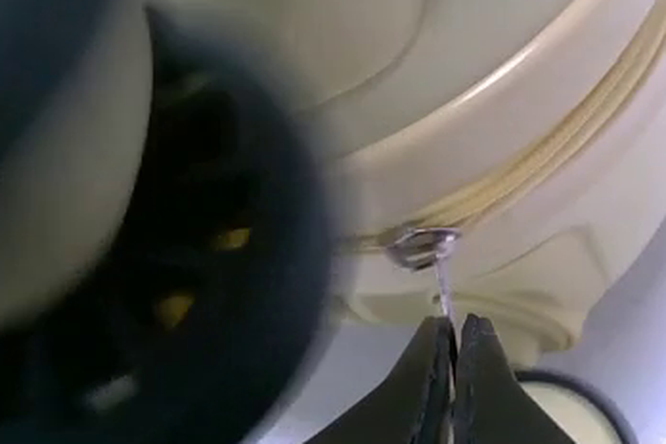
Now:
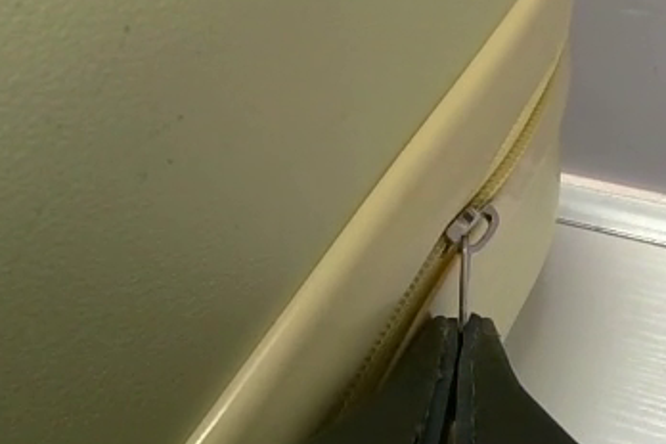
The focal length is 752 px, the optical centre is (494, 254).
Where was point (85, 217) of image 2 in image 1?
out of view
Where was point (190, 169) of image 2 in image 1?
out of view
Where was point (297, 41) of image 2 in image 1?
out of view
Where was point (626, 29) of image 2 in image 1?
out of view
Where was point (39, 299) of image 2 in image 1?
out of view
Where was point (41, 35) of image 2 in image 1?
out of view
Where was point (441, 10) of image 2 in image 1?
out of view
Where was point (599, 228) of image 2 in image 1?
out of view
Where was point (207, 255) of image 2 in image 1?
out of view
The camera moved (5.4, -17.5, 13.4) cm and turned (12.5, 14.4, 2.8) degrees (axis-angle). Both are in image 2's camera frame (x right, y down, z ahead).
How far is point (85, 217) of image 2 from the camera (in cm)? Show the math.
Same point in image 1: out of view, so can't triangulate
Depth ≈ 7.9 cm
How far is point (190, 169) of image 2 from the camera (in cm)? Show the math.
Same point in image 1: out of view, so can't triangulate
Depth ≈ 8.9 cm
